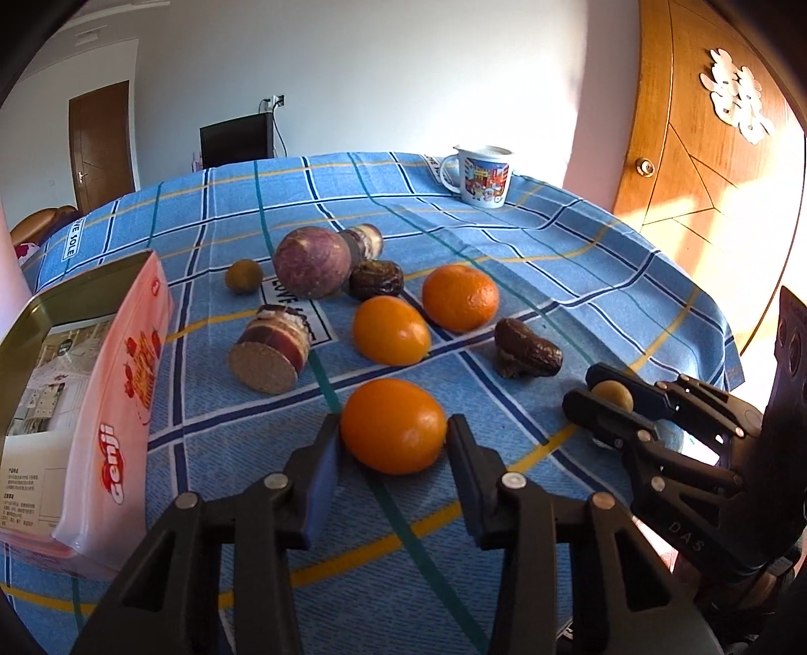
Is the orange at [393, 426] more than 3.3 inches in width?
no
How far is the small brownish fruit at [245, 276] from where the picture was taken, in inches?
8
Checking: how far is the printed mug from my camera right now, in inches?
16
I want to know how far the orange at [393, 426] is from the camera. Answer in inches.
4
